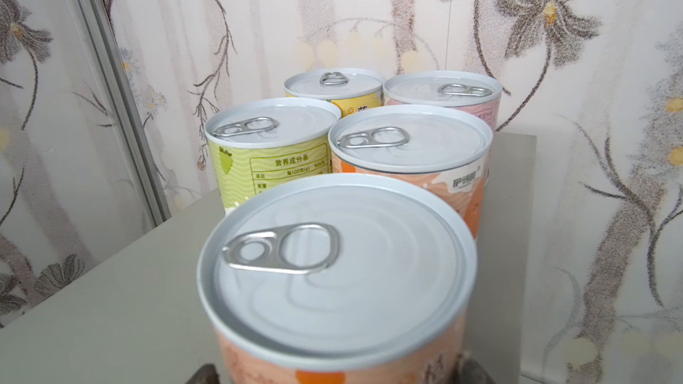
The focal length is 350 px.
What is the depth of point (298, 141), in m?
0.169
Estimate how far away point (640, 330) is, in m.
0.424
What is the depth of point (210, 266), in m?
0.094
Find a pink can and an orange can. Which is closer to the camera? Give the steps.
Pink can: at (467, 91), depth ~ 22.2 cm
Orange can: at (425, 145), depth ~ 15.5 cm
Compare the depths: 15.5 < 22.2
Closer to the camera: orange can
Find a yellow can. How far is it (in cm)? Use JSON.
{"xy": [346, 87], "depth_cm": 25.3}
